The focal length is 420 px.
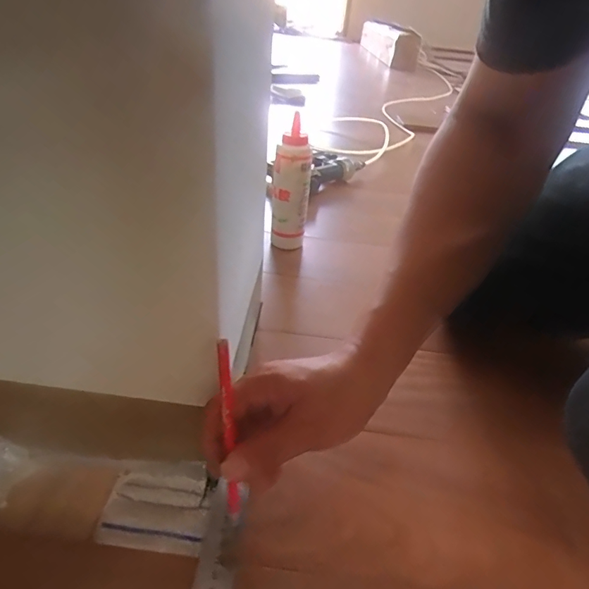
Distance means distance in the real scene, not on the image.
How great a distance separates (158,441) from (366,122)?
3.915ft

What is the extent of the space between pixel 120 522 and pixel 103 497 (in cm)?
2.7

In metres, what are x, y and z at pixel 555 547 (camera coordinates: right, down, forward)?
(0.216, 0.209, 0.350)

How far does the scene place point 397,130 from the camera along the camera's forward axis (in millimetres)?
1631

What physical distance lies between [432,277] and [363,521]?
21.0 cm

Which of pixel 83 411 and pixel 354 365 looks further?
pixel 83 411

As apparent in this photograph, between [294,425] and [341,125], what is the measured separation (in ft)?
4.137

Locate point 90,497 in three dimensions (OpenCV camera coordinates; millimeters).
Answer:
(-176, 175, 366)

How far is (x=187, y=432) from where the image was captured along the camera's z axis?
352 millimetres

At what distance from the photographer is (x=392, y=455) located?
40.3 cm

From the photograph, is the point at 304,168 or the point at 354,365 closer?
the point at 354,365

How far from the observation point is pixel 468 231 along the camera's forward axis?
1.125 ft

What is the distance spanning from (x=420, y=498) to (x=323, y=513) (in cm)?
8.8

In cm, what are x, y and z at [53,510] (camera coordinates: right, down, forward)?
(-19.9, 17.8, 34.9)

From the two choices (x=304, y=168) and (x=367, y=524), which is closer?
(x=367, y=524)

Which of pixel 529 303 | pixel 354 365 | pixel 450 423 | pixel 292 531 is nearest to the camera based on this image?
pixel 354 365

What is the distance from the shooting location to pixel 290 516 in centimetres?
34.8

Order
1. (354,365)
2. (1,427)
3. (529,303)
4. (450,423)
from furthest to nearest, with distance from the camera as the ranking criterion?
1. (529,303)
2. (450,423)
3. (1,427)
4. (354,365)

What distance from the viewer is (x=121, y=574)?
304mm

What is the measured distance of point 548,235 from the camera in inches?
20.00

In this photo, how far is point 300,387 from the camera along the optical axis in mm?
285

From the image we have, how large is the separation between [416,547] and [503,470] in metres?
0.133

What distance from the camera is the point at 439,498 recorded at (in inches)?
14.68
